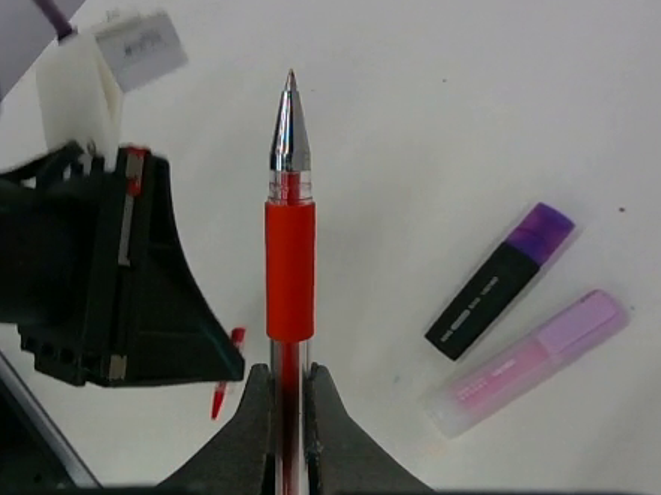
What does the pale pink marker measure across? Reply in plain English.
Answer:
That'd be about 2.4cm.
How long is the pale pink marker, measured along its longest visible side? Reply in plain English.
Answer:
It measures roughly 11.6cm.
What's the dark purple cap's width? Reply in plain English.
Answer:
About 3.2cm across.
The pale pink marker at pixel column 579, row 328 to the dark purple cap at pixel column 542, row 231, how far? Reply in plain English.
Answer:
Roughly 6.1cm in a straight line.
